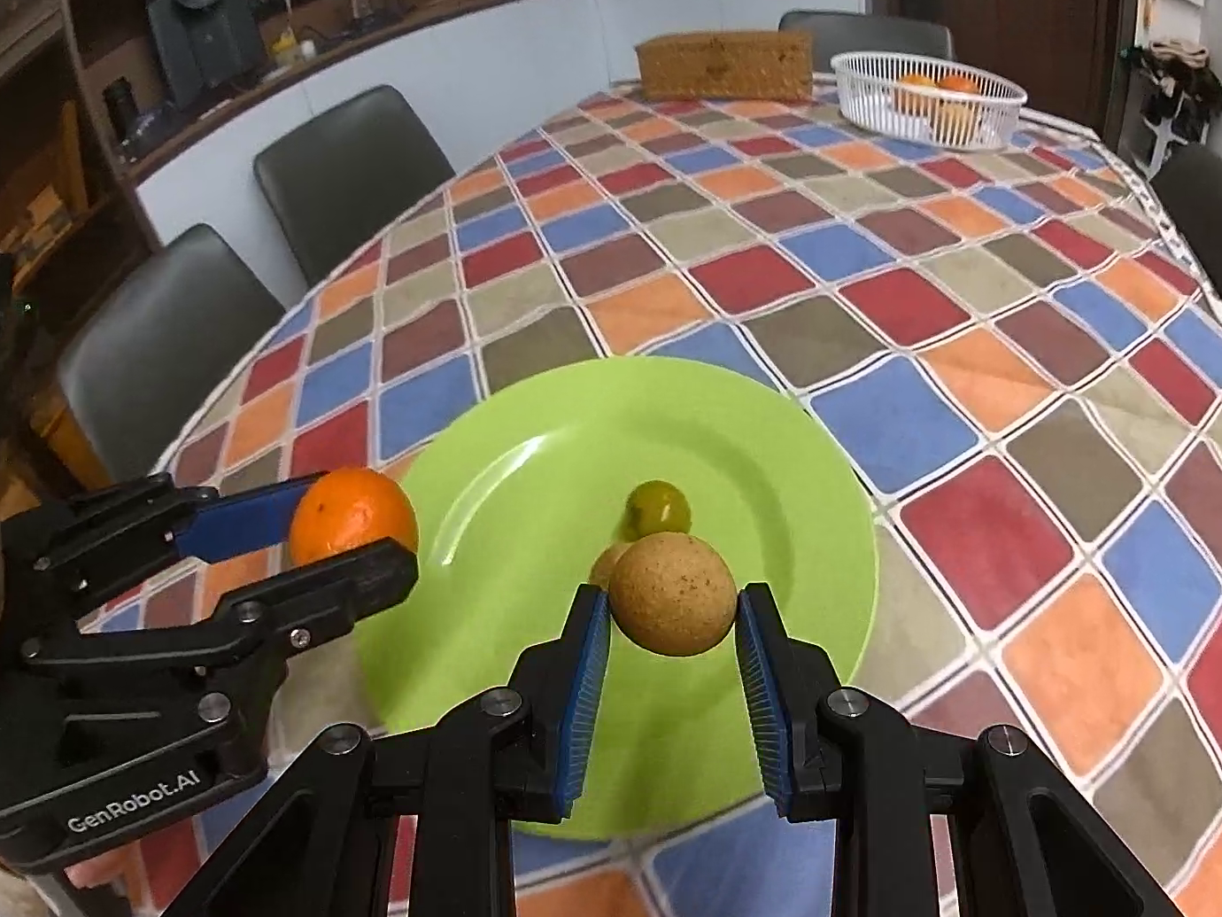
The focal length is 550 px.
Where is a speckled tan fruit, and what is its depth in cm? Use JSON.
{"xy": [671, 591], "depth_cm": 11.2}
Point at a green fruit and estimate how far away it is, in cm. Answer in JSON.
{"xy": [656, 507], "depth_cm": 20.8}
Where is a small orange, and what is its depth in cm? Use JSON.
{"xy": [356, 507], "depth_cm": 12.8}
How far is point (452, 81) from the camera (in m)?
1.019
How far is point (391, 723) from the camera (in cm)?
16.8
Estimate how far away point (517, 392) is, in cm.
27.5
